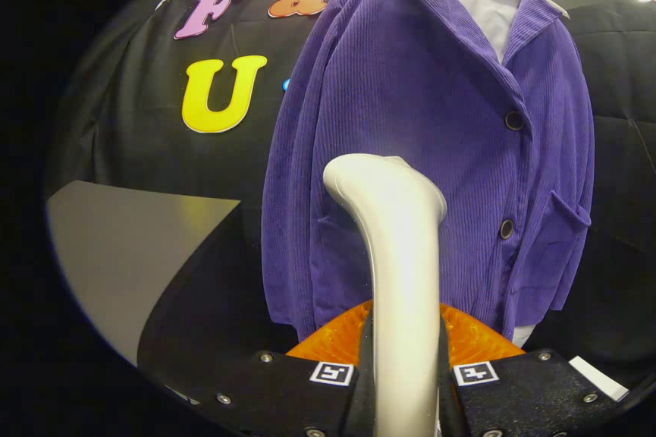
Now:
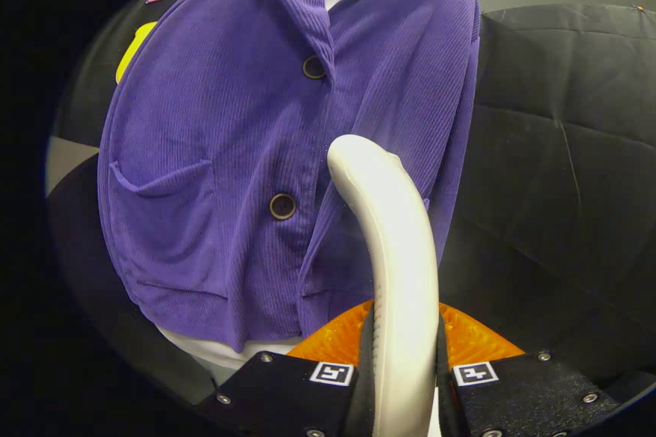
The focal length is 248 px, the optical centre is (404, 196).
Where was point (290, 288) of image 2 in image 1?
[500, 290]
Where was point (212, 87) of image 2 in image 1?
[435, 137]
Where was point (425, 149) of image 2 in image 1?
[577, 173]
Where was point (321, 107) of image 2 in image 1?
[527, 154]
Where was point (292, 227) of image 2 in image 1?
[510, 243]
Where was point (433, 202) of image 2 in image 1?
[581, 208]
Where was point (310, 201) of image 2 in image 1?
[522, 222]
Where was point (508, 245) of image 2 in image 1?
[609, 236]
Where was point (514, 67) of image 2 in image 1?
hidden
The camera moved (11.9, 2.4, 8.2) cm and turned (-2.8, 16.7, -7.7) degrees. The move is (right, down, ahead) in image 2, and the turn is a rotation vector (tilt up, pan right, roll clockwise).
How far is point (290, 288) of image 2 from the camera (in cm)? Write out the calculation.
Same point in image 1: (500, 290)
Lens distortion: too large to triangulate
Depth by eye ≈ 18.7 cm
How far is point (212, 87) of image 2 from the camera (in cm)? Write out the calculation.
Same point in image 1: (435, 137)
Lens distortion: too large to triangulate
Depth by eye ≈ 12.7 cm
